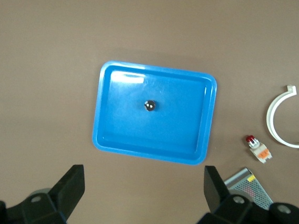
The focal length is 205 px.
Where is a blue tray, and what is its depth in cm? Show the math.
Pixel: (105, 139)
Edge pixels: (96, 104), (211, 121)
Size in the image = √((211 - 96)² + (121 - 104)²) = 116 px
Actual size ≈ 33.7 cm
Depth = focal length × actual size / size in the image = 205 × 33.7 / 116 = 59.6 cm
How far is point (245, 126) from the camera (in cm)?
60.5
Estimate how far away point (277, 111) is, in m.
0.598
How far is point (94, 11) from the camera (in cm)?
60.8
